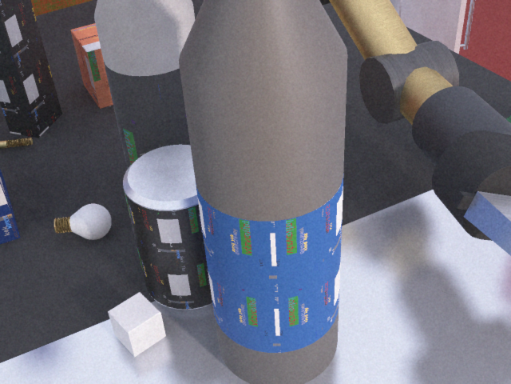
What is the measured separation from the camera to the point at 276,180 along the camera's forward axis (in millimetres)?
351

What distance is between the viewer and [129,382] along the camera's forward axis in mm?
477

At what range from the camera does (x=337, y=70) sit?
1.094 feet

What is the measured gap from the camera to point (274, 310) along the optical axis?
414 millimetres

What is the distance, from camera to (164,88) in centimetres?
52.1

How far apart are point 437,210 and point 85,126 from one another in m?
0.384

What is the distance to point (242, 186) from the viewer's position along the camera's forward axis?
1.166ft

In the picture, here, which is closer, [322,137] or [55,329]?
[322,137]

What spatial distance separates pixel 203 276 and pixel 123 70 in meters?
0.167

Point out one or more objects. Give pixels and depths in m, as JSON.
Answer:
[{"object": "bulb", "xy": [86, 222], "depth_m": 0.575}, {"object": "can", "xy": [168, 227], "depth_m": 0.467}]

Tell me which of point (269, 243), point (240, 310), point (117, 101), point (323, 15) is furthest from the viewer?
point (117, 101)

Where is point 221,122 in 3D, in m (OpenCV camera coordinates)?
(-0.017, -0.035, 0.334)

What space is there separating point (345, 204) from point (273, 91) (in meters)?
0.310

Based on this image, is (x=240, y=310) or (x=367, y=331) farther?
(x=367, y=331)

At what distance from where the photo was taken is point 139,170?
48.6 cm

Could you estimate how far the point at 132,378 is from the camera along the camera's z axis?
0.480 m

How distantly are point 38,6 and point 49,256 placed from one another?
1.686 ft

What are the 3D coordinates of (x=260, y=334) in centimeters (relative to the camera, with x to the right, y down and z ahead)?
(0.3, 9.0, 43.1)
